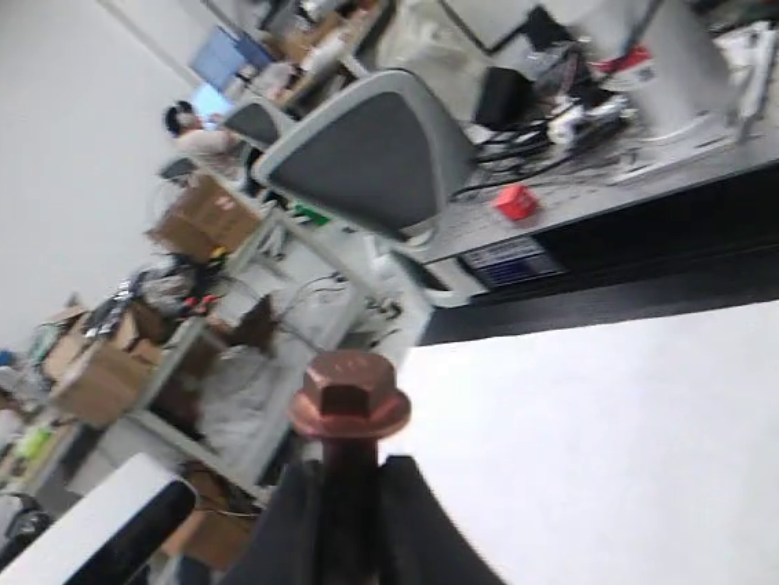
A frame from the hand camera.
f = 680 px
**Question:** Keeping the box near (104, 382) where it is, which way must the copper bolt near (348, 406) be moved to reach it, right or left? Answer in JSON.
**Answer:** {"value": "left"}

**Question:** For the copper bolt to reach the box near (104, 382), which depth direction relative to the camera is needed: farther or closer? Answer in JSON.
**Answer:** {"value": "farther"}

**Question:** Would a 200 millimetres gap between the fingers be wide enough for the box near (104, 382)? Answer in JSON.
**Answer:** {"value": false}

